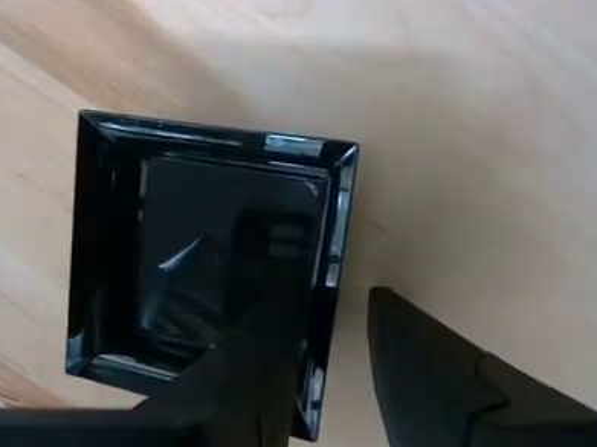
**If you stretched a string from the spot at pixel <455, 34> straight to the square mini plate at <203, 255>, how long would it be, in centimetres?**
7.3 cm

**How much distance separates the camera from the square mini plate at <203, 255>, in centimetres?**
11.1 cm

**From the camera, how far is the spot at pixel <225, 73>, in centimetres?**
12.2 cm

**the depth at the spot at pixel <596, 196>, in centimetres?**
10.2 cm

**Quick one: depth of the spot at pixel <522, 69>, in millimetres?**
103 mm

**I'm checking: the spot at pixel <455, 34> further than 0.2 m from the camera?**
no

